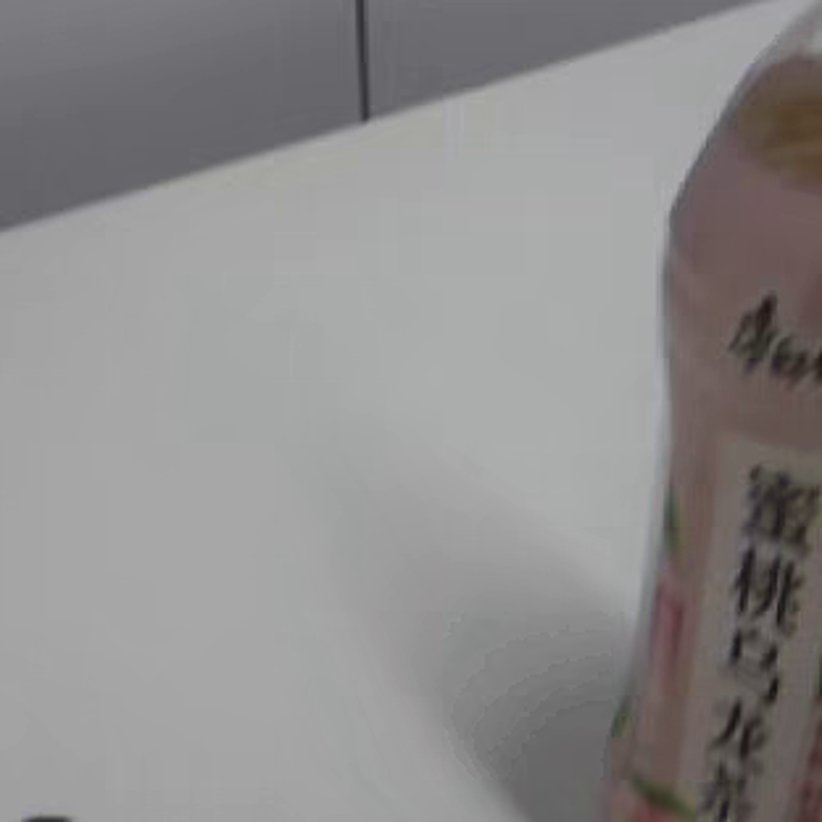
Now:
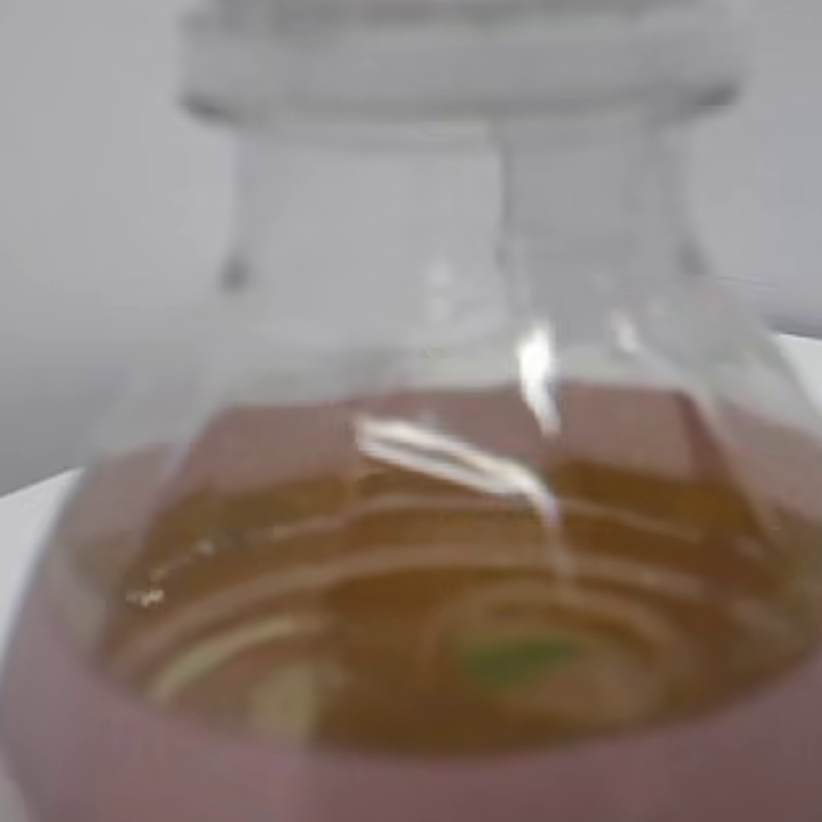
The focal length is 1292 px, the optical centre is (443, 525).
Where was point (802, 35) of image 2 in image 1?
out of view
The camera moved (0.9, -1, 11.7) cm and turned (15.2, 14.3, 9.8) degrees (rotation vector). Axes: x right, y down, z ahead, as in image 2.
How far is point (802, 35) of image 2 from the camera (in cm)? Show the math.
In image 1: out of view, so can't triangulate
Estimated depth ≈ 62.9 cm
